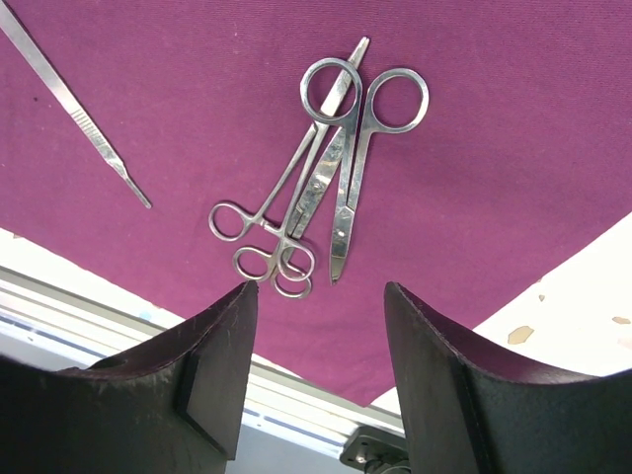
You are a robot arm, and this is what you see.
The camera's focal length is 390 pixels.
Quick one: lateral offset from the jaws to the maroon cloth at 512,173, in m? right by 0.088 metres
Given the gripper's current pointing direction, how far ahead of the fingertips is the maroon cloth, in m? ~0.056 metres
From the jaws, how far left or right is the thin silver instrument at 30,51, in m? left by 0.147 metres
Need to know: does aligning with the scissors at 352,168 require a leftward move of the jaws? nope
How far ahead of the fingertips is the scissors at 352,168, measured along the gripper's pointing direction, in m? ~0.070 metres
How far is it, along the gripper's heading, from the fingertips to the thin silver instrument at 30,51, in m? ~0.116 metres
